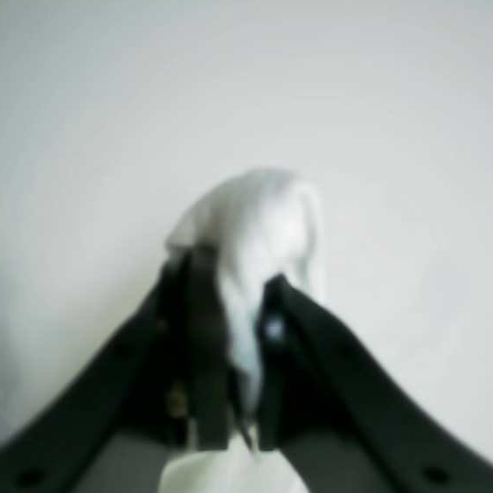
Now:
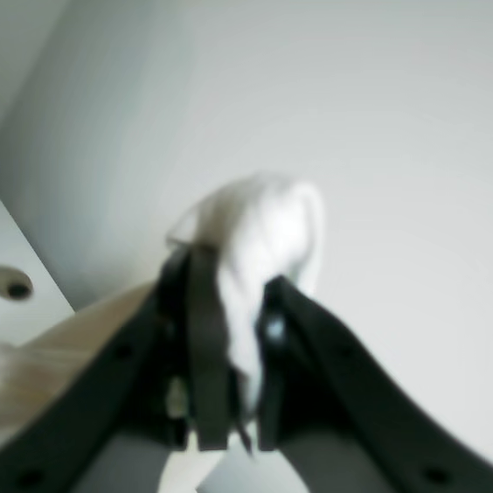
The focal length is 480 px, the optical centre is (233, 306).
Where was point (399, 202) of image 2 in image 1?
[100, 57]
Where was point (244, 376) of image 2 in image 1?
moved
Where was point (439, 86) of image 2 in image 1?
out of view
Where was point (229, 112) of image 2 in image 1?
out of view
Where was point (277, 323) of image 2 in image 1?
on the gripper
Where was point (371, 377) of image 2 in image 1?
on the gripper
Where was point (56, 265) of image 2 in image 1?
out of view
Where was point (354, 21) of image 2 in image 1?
out of view
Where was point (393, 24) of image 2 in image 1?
out of view
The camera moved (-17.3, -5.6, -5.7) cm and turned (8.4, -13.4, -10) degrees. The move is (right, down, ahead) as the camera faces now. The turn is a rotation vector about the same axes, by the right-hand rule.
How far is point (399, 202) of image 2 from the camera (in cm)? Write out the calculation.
Same point in image 1: (100, 57)
Lens distortion: small
With the camera's turn undone = (100, 57) rotated by (-8.4, 13.4, 10) degrees = (255, 137)
Parallax in x = 255 - 399 = -144 px
Pixels from centre = 255 - 233 = 22 px
Depth = (focal length · move right - pixels from centre · move ahead) / parallax = (480 · (-17.3) - 22 · (-5.7)) / (-144) = (-8304 - (-125.4)) / (-144) = -8178.6 / (-144) = 56.8 cm
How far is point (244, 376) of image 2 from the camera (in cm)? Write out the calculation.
Same point in image 1: it moved, so can't triangulate
Depth by eye ≈ 9.7 cm
